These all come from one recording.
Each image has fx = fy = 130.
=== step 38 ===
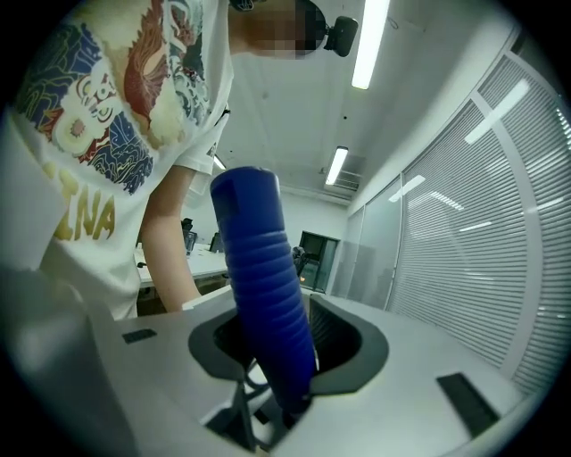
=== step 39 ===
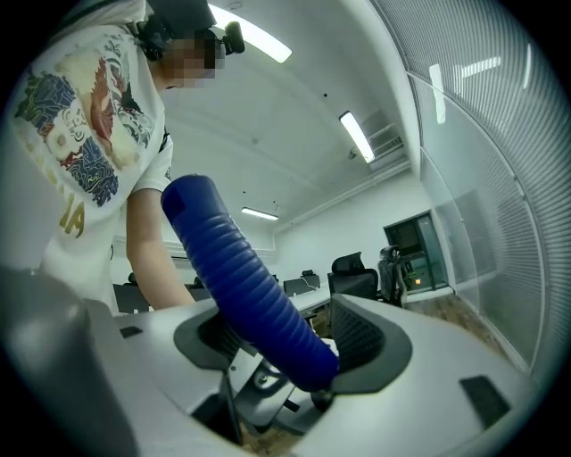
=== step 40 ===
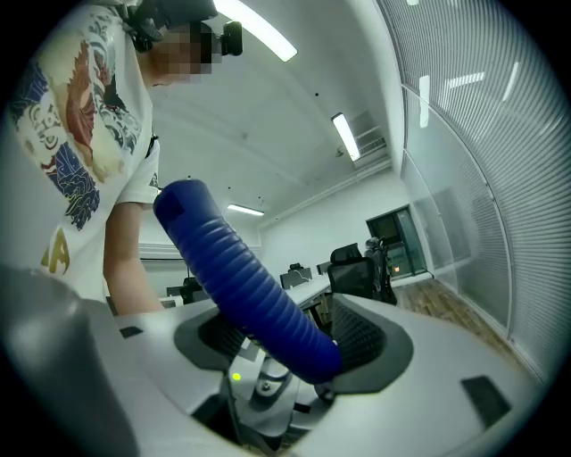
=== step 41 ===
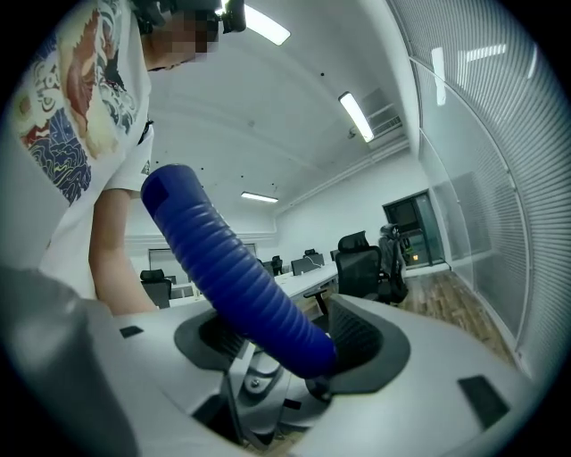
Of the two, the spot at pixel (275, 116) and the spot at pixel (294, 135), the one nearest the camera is the spot at pixel (275, 116).
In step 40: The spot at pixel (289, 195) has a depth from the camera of 4.59 m.
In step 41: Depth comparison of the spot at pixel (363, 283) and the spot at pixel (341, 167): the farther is the spot at pixel (341, 167).
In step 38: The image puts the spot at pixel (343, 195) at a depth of 3.94 m.
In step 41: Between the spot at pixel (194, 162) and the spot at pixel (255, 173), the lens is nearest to the spot at pixel (194, 162).
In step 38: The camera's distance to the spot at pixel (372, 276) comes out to 1.70 m.
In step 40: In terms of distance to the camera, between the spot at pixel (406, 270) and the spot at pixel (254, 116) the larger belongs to the spot at pixel (406, 270).
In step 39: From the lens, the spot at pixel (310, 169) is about 3.33 m away.
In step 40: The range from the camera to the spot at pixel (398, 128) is 1.45 m.
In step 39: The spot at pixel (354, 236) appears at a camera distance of 3.43 m.
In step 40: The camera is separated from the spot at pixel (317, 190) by 4.13 m.
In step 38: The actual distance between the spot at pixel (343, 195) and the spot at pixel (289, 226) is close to 1.92 m.
